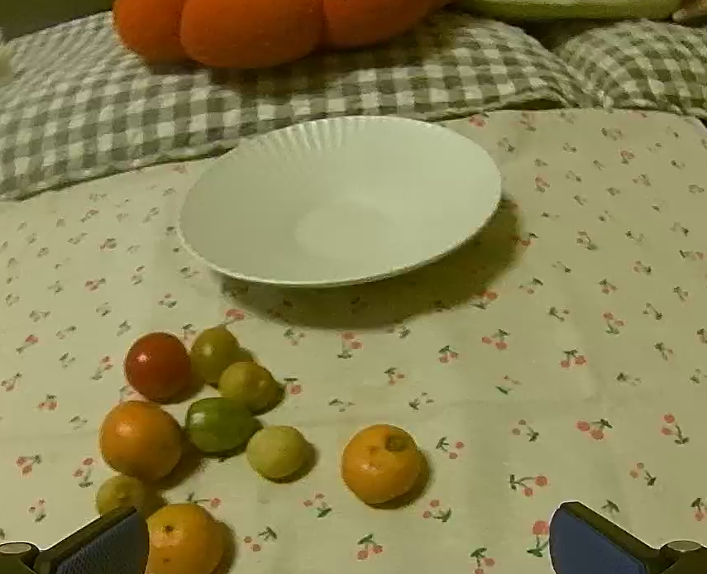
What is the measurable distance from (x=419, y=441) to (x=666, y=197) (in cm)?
28.5

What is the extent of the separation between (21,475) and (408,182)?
32.0 cm

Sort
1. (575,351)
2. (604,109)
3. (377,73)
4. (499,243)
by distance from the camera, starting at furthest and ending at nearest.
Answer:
(377,73) → (604,109) → (499,243) → (575,351)

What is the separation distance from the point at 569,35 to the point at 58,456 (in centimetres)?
67.8

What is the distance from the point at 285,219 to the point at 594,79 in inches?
14.46

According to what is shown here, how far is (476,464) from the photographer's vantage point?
272mm

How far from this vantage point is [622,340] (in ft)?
1.05

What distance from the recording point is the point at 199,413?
0.29 m

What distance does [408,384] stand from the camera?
0.31 metres

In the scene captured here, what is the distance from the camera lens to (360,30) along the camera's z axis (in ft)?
1.72

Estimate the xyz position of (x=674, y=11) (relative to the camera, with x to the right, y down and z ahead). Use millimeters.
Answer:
(370, -334, 602)

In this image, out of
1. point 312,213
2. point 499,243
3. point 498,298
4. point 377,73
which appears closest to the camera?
point 498,298

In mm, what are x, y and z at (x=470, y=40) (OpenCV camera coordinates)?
(117, -253, 585)

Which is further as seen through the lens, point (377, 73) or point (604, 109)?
point (377, 73)

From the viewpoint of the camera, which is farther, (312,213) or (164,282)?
(312,213)

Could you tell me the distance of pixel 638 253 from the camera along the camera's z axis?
0.38m

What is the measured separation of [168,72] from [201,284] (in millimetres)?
284

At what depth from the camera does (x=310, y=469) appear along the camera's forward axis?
0.28 m

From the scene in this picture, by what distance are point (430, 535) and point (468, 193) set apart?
0.748 ft

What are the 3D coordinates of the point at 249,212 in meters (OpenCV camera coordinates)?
(-0.072, -0.053, 0.427)

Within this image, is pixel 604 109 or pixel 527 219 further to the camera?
pixel 604 109

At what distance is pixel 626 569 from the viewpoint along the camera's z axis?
0.09 metres

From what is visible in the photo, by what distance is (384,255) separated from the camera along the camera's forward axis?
0.39m
